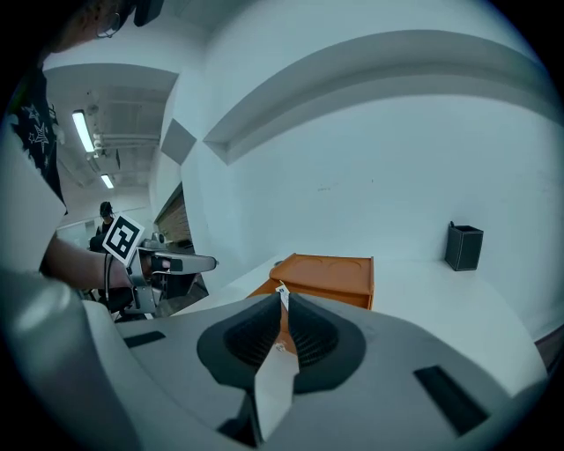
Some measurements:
Compared to the orange box at (x=330, y=269), how much farther from the lens is the surface at (x=205, y=275)?
a: 114.5 cm
b: 60.0 cm
=> b: 60.0 cm
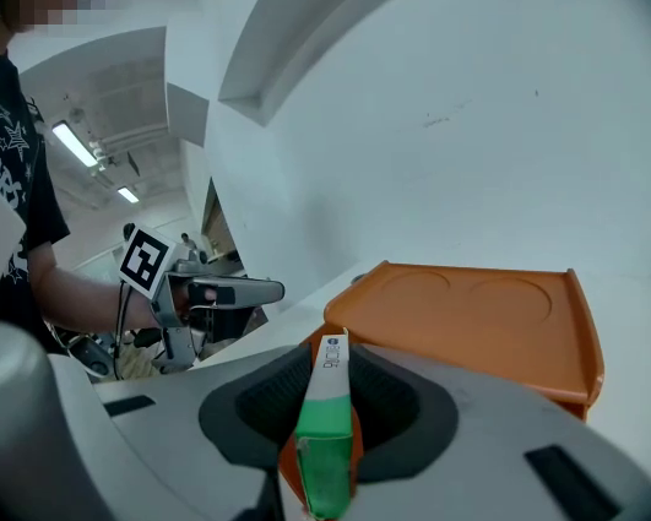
Compared to the surface at (x=448, y=275), how much farther from the lens is the surface at (x=462, y=215)?
a: 16.3 cm
b: 7.6 cm
c: 3.5 cm
d: 1.6 cm
=> b: 7.6 cm
